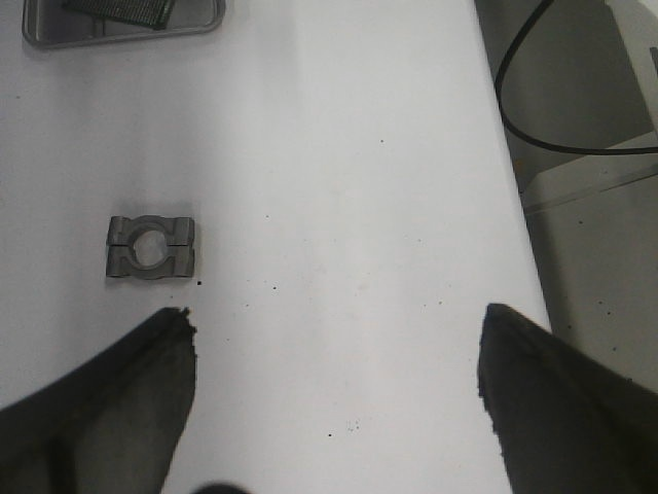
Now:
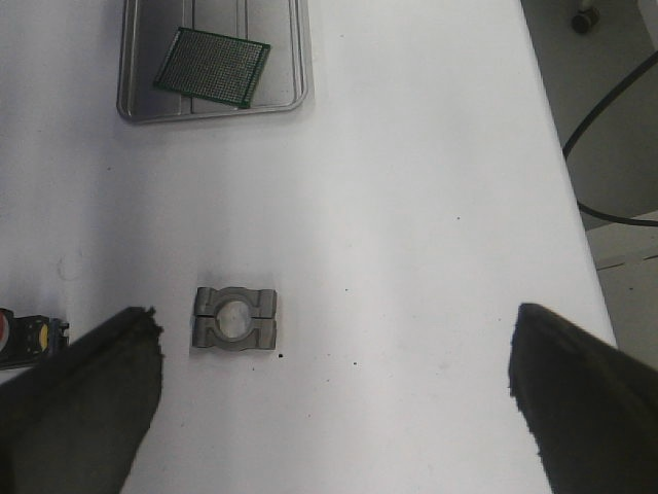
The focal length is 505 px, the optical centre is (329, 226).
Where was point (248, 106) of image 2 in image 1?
[164, 27]
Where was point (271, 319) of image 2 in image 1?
[188, 246]
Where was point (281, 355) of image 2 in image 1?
[199, 282]
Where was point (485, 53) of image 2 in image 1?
out of view
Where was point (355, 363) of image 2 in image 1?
[274, 288]
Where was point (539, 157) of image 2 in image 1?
[465, 77]
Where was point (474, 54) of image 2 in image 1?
out of view
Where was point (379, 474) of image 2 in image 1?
[297, 392]
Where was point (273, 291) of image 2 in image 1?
[190, 219]
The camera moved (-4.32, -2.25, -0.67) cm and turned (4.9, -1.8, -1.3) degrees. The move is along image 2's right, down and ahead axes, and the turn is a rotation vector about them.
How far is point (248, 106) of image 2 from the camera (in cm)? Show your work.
Match in image 1: (164, 27)
Lens distortion: small
With the camera's turn undone = (164, 27) rotated by (-4.9, 1.8, 1.3) degrees = (190, 74)
Shift in x = 190 − 248 = -58 px
Pixels from centre = 190 − 329 = -139 px
Depth = (focal length × move right − pixels from centre × move ahead) ÷ shift = (505 × (-4.32) − (-139) × (-0.67)) ÷ (-58) = (-2181.6 − 93.13) ÷ (-58) = -2274.73 ÷ (-58) = 39.2 cm
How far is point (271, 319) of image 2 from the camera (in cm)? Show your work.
Match in image 1: (188, 246)
Lens distortion: small
With the camera's turn undone = (188, 246) rotated by (-4.9, 1.8, 1.3) degrees = (203, 286)
Shift in x = 203 − 271 = -68 px
Pixels from centre = 203 − 329 = -126 px
Depth = (focal length × move right − pixels from centre × move ahead) ÷ shift = (505 × (-4.32) − (-126) × (-0.67)) ÷ (-68) = (-2181.6 − 84.42) ÷ (-68) = -2266.02 ÷ (-68) = 33.3 cm
